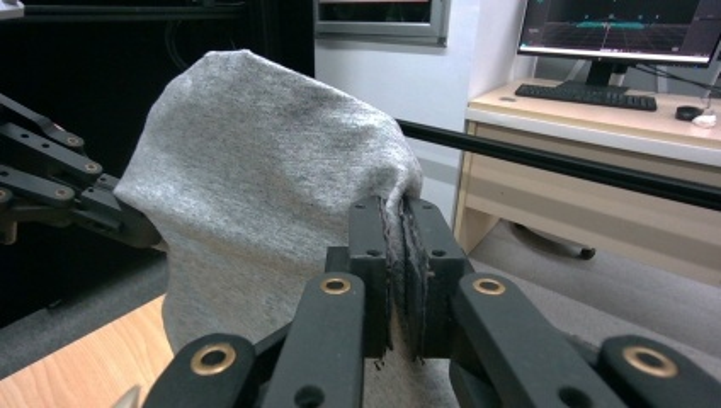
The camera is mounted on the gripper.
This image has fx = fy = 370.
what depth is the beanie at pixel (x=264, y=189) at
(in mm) 166 millimetres
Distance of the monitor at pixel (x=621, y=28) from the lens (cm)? 125.4 centimetres
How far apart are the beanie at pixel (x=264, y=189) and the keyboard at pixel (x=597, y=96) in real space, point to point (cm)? 146.3 centimetres
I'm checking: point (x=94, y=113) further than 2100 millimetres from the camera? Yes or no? no
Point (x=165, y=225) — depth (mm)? 185 millimetres
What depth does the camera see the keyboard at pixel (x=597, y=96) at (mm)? 1280 millimetres
